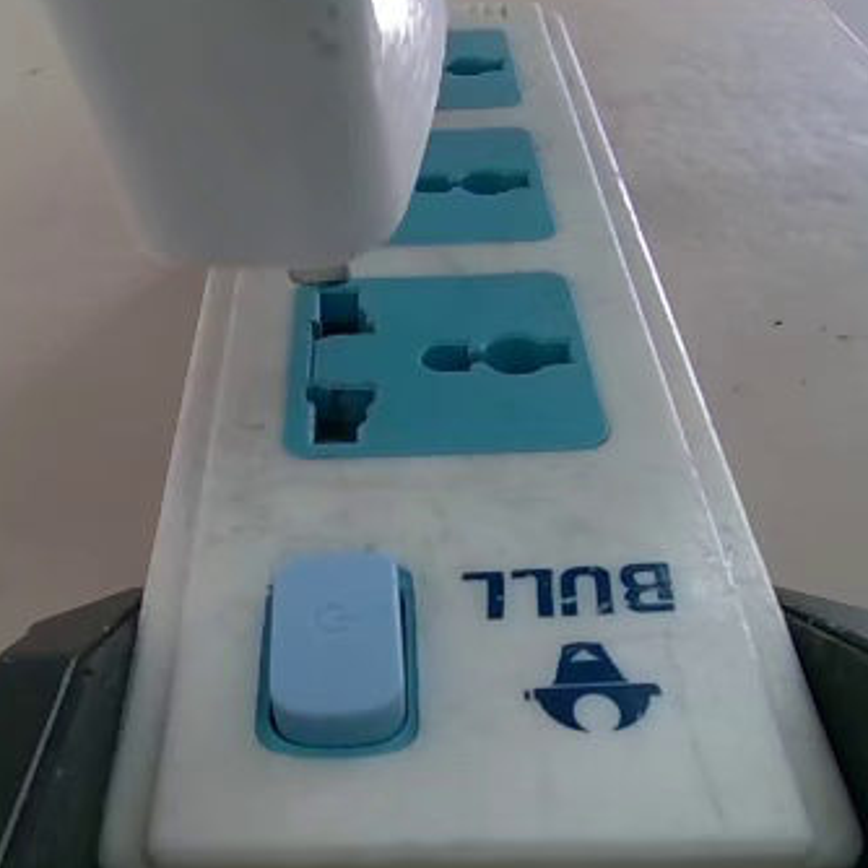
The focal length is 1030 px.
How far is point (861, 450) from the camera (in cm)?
15.2
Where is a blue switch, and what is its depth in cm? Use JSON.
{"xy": [336, 648], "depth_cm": 8.4}
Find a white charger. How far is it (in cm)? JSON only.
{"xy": [245, 74], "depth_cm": 7.0}
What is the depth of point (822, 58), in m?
0.245
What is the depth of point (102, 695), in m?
0.083
